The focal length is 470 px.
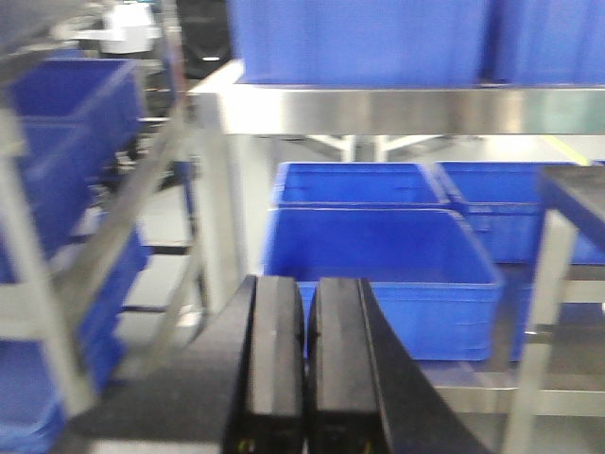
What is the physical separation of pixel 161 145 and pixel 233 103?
1.820ft

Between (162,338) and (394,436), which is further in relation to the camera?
(162,338)

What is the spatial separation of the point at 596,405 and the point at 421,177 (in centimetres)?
70.3

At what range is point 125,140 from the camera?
113.9 cm

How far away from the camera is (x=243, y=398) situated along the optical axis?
0.074 meters

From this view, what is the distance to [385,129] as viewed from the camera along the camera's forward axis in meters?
0.608

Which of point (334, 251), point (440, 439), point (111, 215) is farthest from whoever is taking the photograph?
point (334, 251)

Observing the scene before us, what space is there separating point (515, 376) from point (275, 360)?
34.59 inches

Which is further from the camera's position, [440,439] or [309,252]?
[309,252]

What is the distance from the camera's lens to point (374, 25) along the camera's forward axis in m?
0.606

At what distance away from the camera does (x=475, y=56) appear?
611 mm

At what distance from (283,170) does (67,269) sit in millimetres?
685

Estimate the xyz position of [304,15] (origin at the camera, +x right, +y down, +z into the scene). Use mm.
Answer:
(18, -247, 608)

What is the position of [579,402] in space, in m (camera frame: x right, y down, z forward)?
(0.493, 0.335, 0.804)

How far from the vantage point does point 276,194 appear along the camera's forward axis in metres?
1.154

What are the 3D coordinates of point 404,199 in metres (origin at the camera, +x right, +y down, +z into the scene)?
(0.338, -0.023, 1.404)

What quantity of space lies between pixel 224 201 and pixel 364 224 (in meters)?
0.491

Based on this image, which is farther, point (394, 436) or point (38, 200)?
point (38, 200)

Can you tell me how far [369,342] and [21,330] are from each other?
2.786 ft

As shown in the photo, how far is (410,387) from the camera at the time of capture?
0.074 metres

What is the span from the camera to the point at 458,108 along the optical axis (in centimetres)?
59.3

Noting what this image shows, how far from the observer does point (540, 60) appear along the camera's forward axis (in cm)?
62.6

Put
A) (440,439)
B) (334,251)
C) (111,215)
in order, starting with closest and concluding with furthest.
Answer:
(440,439) → (111,215) → (334,251)
